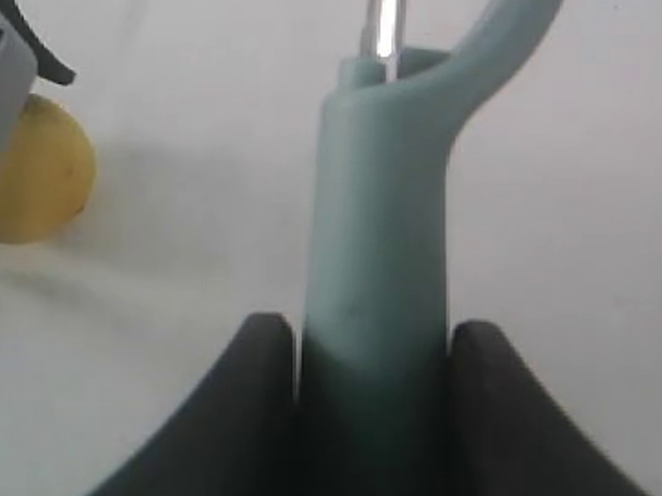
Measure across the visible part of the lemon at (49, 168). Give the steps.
Real span ≈ 5.4 cm
Endpoints: (15, 244), (72, 117)
Span in pixels = √((72 − 15)² + (244 − 117)²) = 139 px
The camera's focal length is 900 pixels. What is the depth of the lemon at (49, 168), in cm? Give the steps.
Depth = focal length × real span / span in pixels = 900 × 5.4 / 139 = 35.0 cm
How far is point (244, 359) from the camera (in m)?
0.101
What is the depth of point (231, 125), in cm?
40.2
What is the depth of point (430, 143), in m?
0.112
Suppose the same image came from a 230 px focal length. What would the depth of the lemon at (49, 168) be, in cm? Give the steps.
Depth = focal length × real span / span in pixels = 230 × 5.4 / 139 = 8.9 cm
